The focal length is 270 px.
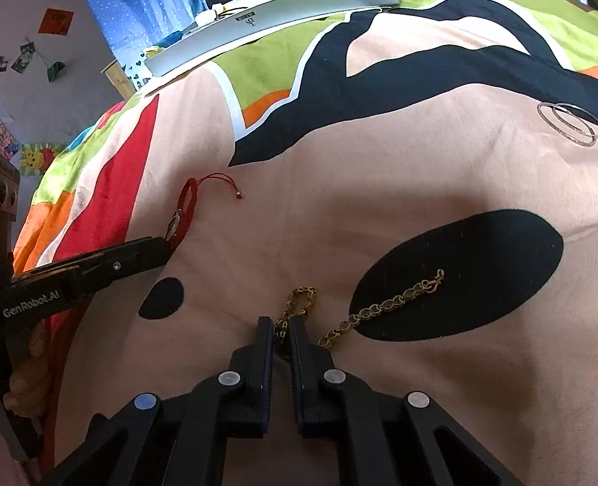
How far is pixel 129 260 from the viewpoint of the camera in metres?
0.14

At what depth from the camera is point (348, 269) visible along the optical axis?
4.87 inches

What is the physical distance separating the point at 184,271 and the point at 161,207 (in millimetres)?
94

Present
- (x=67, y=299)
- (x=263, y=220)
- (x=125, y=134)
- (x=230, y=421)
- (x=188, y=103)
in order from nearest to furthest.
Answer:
1. (x=230, y=421)
2. (x=67, y=299)
3. (x=263, y=220)
4. (x=188, y=103)
5. (x=125, y=134)

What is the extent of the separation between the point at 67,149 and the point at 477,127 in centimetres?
92.7

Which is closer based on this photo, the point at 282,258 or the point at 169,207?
the point at 282,258

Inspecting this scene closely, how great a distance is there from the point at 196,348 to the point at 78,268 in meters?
0.07

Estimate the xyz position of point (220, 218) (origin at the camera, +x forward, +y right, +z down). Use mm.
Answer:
(164, -49, -15)

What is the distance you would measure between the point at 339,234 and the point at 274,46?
20.5cm

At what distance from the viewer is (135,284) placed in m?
0.14

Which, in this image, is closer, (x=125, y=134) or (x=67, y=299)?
(x=67, y=299)

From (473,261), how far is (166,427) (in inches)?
5.17

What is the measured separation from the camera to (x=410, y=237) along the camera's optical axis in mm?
125

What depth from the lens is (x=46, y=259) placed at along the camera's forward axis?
222 millimetres

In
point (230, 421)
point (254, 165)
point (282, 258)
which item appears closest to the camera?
point (230, 421)

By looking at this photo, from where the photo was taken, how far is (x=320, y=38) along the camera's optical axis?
18.8 centimetres

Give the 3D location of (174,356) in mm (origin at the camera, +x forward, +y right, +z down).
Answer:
(99, -52, 48)

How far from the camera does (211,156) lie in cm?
21.4

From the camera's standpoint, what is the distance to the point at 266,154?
192 mm

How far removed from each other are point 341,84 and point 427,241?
0.430ft

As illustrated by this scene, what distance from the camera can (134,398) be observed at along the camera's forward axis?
59 mm

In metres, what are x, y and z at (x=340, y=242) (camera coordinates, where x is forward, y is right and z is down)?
(0.136, 0.021, 0.000)

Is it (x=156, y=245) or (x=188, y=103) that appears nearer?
(x=156, y=245)
